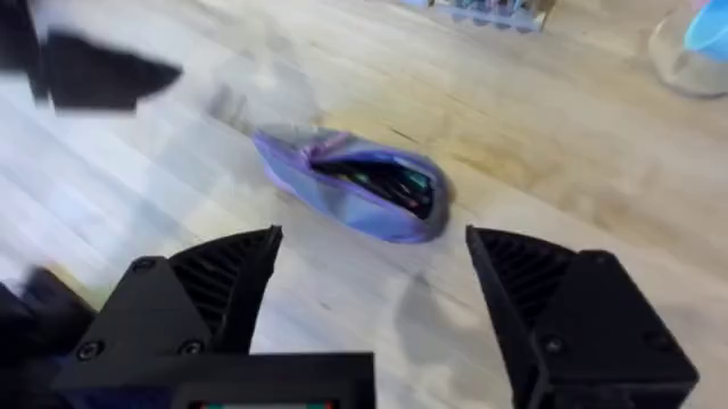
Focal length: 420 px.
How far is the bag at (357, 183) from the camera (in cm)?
44.1
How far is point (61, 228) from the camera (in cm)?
57.3
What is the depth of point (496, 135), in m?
0.456
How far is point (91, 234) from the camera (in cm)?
55.9
